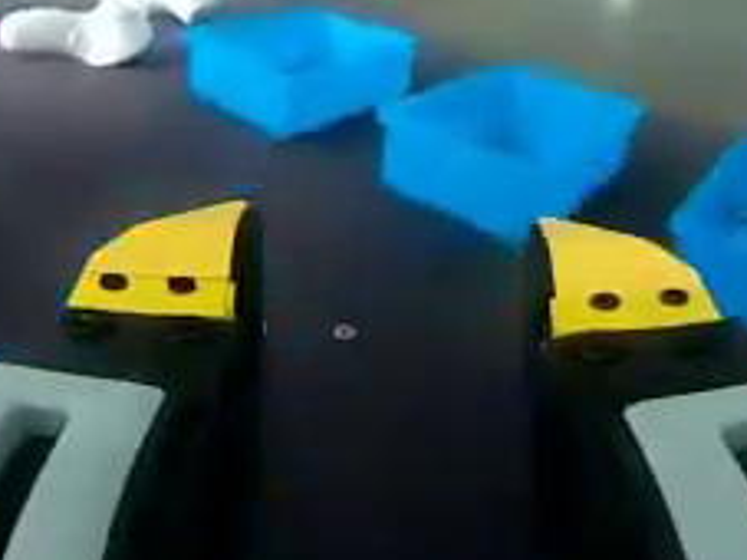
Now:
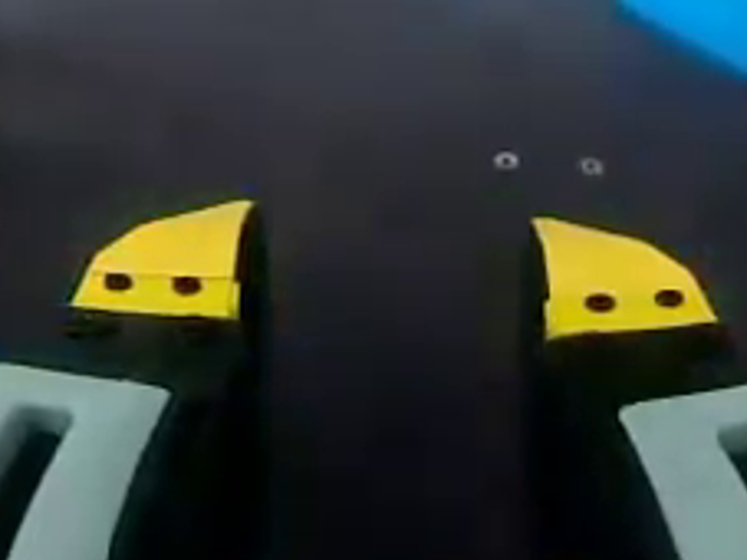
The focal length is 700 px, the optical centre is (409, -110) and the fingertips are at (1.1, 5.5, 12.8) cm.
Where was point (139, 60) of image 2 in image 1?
out of view
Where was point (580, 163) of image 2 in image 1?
[335, 328]
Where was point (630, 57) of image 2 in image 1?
[386, 231]
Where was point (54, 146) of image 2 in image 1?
out of view
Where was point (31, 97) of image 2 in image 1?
out of view
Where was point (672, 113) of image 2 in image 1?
[430, 282]
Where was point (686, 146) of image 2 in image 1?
[443, 312]
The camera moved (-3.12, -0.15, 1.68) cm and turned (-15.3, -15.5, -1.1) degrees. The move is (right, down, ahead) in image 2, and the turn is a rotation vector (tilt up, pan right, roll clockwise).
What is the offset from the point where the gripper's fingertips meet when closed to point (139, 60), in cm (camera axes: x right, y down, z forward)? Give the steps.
In image 1: out of view, so can't triangulate
Depth by eye ≈ 31.7 cm
Right of the camera ≈ -13.2 cm
Down from the camera ≈ 8.3 cm
From the fingertips = (right, down, depth) − fingertips = (-13.2, 8.3, 31.7) − (1.1, 5.5, 12.8) = (-14.3, 2.8, 18.9) cm
Would closing now pinch that exact spot? no
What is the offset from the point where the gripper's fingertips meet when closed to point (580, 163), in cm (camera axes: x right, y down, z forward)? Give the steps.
In image 1: (335, 328)
Lens distortion: too large to triangulate
Depth by eye ≈ 28.1 cm
Right of the camera ≈ 7.4 cm
Down from the camera ≈ 11.8 cm
From the fingertips = (right, down, depth) − fingertips = (7.4, 11.8, 28.1) − (1.1, 5.5, 12.8) = (6.3, 6.3, 15.3) cm
Would closing now pinch that exact spot? no
